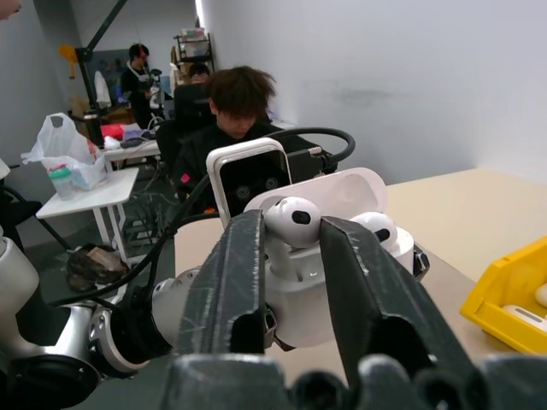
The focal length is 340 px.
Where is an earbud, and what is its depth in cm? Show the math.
Position in the image: (377, 222)
Endpoints: (364, 214), (397, 241)
Size in pixels = √((397 − 364)² + (241 − 214)²) = 43 px
Real size ≈ 1.6 cm
Distance from the camera = focal length × real size / size in pixels = 340 × 1.6 / 43 = 12.7 cm
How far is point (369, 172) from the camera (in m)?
0.140
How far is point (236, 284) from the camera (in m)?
0.062
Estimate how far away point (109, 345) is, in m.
0.269
